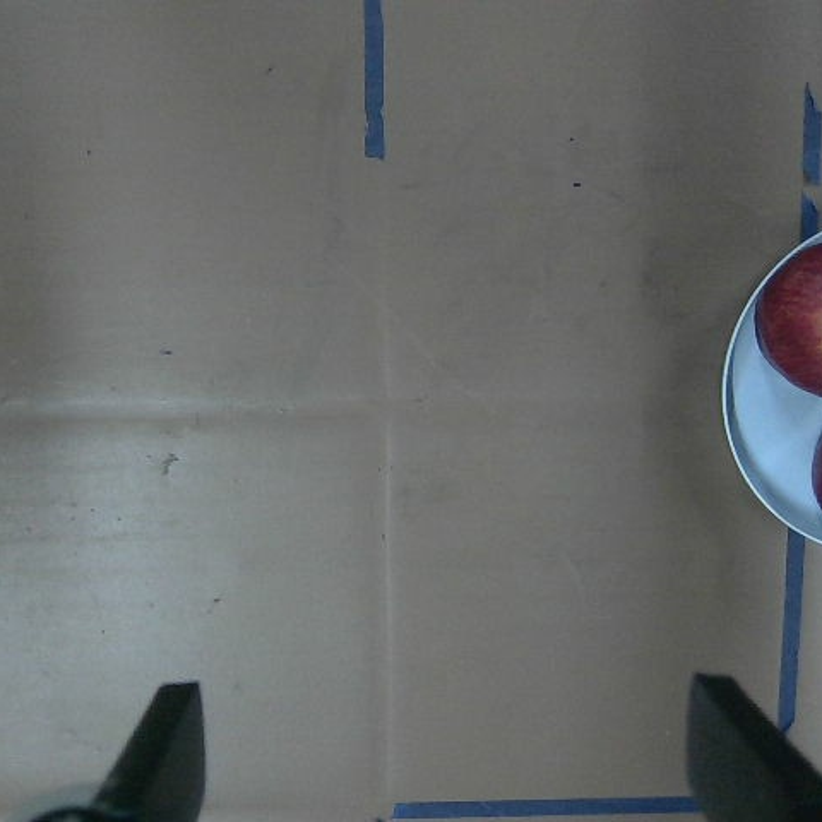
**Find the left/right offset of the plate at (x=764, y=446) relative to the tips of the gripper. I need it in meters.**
0.194 m to the right

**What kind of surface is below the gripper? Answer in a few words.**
A flat, brown, cardboard-like surface

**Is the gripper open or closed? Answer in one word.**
Open

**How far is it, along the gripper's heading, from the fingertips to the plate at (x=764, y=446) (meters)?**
About 0.277 m

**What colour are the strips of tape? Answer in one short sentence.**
The strips of tape are blue.

